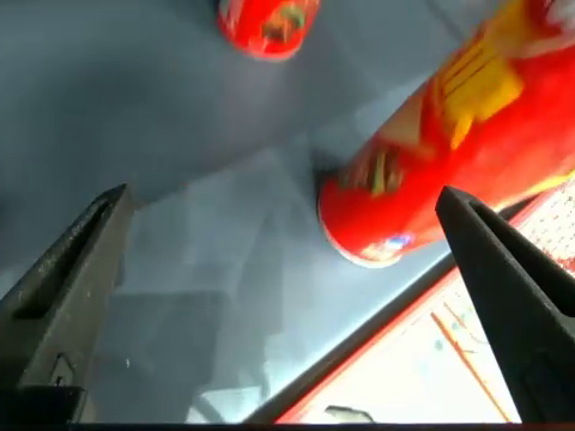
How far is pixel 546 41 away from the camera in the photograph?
12.5cm

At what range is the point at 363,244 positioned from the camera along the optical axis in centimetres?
22.7

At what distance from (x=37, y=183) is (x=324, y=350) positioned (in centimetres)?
17.8

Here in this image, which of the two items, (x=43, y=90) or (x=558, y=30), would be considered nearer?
(x=558, y=30)

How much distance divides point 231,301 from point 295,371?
1.97 inches

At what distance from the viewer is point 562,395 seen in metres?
0.077

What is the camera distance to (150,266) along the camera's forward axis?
0.197m

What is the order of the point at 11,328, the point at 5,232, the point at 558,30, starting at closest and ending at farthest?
the point at 11,328, the point at 558,30, the point at 5,232

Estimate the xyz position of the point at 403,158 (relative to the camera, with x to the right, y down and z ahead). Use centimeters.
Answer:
(5.2, -2.6, 18.1)

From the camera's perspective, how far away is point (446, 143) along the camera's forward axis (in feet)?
0.529

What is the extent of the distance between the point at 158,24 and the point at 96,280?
21.8 centimetres

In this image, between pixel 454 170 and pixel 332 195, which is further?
pixel 332 195

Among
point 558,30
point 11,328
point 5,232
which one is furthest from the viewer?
point 5,232

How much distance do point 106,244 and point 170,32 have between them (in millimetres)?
202

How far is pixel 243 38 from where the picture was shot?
25.9cm

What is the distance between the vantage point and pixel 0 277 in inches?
6.74

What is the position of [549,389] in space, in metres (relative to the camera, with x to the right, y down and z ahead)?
(0.051, 0.034, 0.080)

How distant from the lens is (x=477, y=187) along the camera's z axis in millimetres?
163

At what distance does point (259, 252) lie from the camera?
0.223m

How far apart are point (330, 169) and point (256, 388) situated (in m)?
0.143

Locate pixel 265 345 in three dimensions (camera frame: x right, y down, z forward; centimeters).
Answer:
(-1.2, 6.9, 20.4)

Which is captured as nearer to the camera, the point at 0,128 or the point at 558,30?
the point at 558,30

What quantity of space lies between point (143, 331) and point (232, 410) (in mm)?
58
